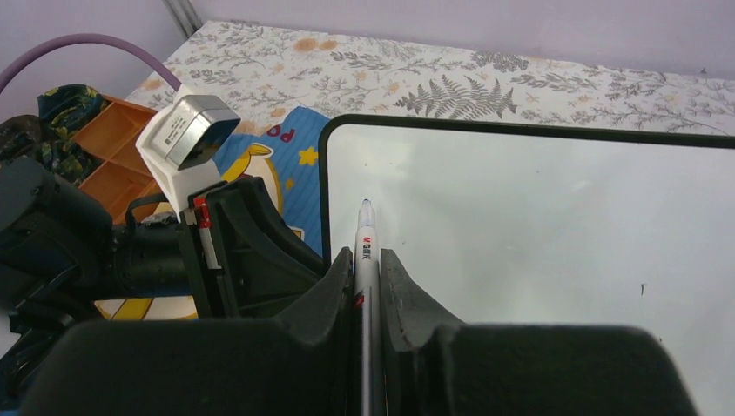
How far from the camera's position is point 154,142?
0.713 ft

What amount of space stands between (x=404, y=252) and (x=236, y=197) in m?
0.11

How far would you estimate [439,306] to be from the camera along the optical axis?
3.48 inches

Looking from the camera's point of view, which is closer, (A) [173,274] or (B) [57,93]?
(A) [173,274]

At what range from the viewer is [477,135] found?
20.0 centimetres

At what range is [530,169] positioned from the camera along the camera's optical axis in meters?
0.20

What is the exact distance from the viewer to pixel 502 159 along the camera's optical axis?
0.20 meters

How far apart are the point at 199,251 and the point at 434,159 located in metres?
0.15

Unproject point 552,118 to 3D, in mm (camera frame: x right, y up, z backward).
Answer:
(225, 109, -455)

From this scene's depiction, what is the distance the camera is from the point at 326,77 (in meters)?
0.56

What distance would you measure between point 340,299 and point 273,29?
68.0 centimetres

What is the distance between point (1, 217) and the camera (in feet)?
0.64

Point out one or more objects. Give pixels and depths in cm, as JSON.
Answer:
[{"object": "marker", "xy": [364, 251], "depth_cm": 13.9}]

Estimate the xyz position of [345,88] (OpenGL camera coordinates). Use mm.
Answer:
(-32, 171, -542)

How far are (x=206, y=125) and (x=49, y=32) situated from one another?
1.702 feet

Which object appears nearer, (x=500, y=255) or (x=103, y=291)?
(x=500, y=255)

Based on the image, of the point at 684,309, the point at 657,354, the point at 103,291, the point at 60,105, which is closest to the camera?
the point at 657,354

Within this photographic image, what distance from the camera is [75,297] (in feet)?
0.78
